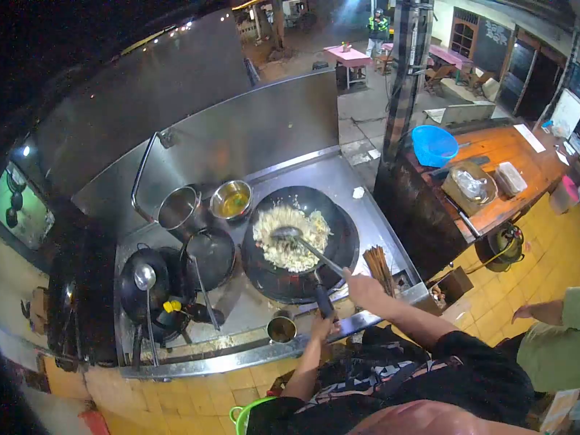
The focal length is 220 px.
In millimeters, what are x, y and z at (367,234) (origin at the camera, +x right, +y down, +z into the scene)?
(316, 70, 876)

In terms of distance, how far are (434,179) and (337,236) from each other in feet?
1.587

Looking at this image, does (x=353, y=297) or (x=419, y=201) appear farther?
(x=419, y=201)

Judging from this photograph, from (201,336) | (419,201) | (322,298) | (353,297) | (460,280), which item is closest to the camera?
(353,297)

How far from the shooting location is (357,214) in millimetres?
943

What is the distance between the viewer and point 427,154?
839mm

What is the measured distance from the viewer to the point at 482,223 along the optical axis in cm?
64.6

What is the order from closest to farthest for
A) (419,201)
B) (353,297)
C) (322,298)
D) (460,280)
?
1. (353,297)
2. (322,298)
3. (419,201)
4. (460,280)

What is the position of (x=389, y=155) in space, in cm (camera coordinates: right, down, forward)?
(47.2, -30.1, 97.7)

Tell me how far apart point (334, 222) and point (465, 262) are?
1.183 meters

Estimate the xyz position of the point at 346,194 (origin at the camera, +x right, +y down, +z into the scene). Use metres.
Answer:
(0.259, -0.107, 1.001)

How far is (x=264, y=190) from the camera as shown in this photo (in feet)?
3.633

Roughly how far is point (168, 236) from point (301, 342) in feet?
2.456

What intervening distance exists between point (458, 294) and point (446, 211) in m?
0.817

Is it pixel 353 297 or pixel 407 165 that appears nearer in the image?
pixel 353 297

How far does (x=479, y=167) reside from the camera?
73.4 centimetres

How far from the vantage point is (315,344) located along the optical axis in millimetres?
507

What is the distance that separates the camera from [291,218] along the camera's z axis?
2.983ft

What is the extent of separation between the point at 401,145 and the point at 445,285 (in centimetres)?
98.7

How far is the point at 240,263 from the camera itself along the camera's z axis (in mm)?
937

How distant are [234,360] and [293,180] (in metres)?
0.844

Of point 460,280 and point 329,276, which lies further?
point 460,280

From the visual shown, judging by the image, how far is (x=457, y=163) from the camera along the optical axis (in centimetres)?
76.8
